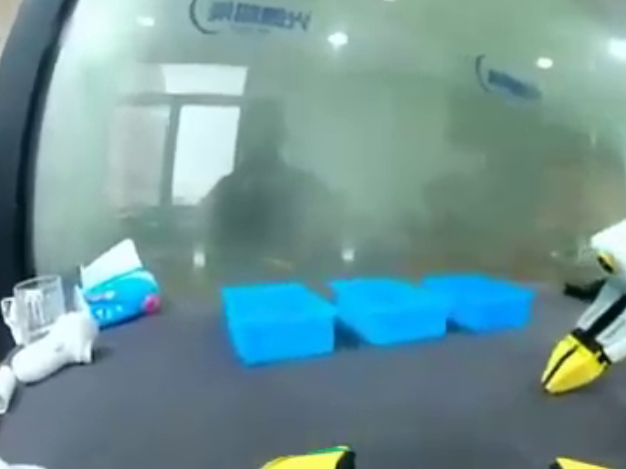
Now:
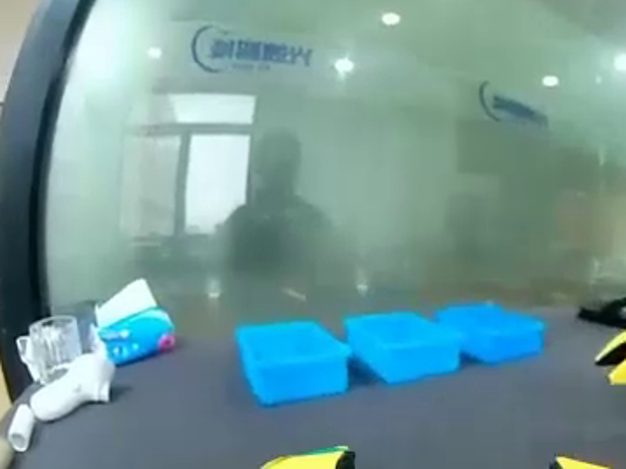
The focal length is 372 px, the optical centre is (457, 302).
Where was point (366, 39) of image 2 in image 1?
[362, 11]
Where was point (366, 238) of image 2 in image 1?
[354, 207]
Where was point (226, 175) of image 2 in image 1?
[214, 148]
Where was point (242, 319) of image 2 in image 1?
[228, 281]
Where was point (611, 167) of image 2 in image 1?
[602, 147]
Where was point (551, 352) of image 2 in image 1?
[537, 325]
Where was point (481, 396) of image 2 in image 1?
[468, 363]
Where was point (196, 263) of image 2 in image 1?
[182, 233]
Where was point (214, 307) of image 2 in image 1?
[199, 274]
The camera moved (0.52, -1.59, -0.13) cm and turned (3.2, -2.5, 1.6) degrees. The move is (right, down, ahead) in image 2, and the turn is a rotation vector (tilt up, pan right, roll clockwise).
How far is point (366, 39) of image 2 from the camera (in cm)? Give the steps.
Same point in image 1: (362, 11)
Lens distortion: too large to triangulate
Estimated depth ≈ 60.0 cm
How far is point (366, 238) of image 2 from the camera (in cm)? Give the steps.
Same point in image 1: (354, 207)
Lens distortion: small
Without the rotation = (354, 207) rotated by (-3.2, 2.5, -1.6) degrees = (370, 232)
Shift in y = 232 - 238 = -6 px, too small to triangulate
Estimated depth ≈ 70.2 cm
